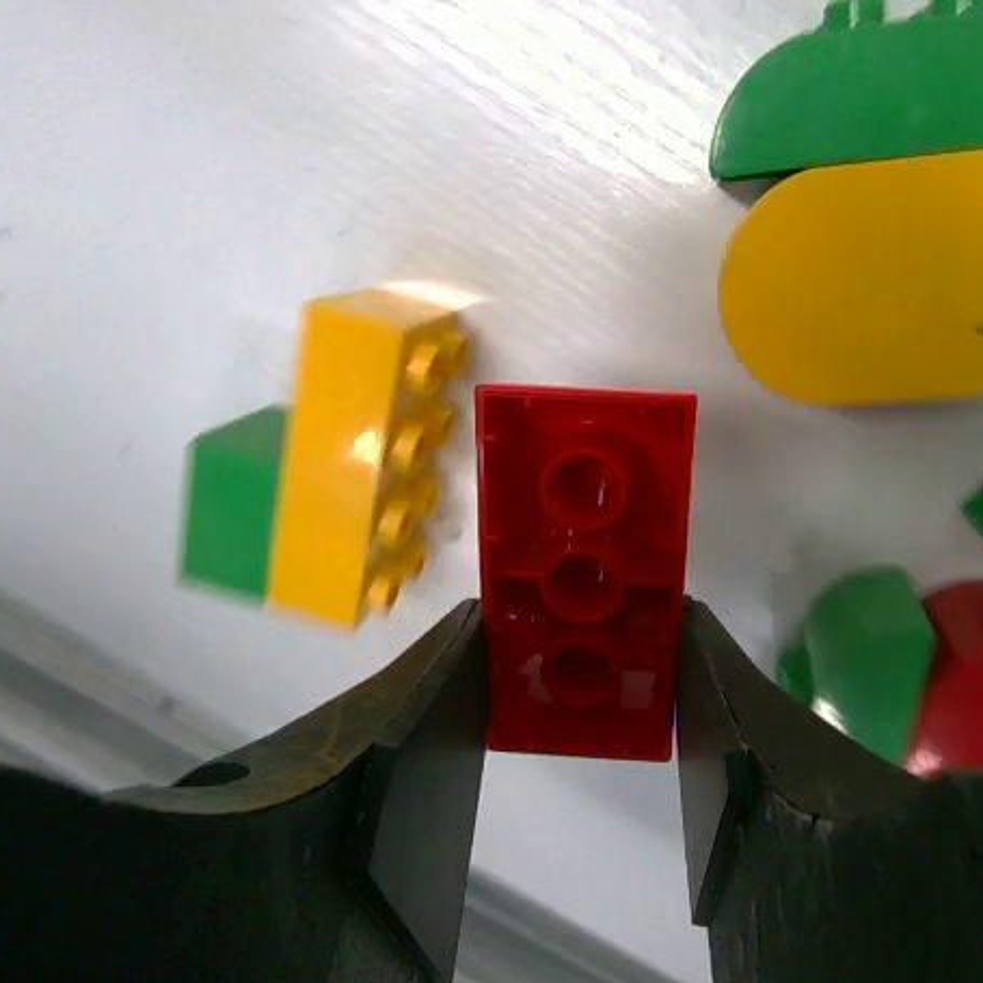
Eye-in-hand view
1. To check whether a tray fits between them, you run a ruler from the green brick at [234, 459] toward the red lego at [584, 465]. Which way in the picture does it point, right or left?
right
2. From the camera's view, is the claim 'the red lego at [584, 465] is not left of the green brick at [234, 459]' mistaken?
no
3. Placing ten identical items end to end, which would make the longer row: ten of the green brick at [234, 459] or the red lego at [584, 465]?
the red lego
